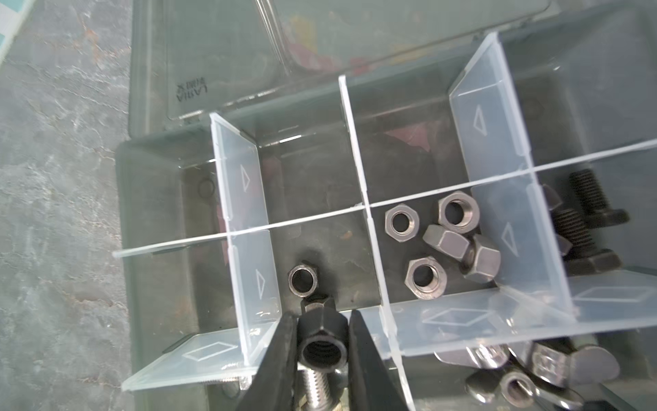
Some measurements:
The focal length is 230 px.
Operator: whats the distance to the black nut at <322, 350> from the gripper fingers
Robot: 0.008m
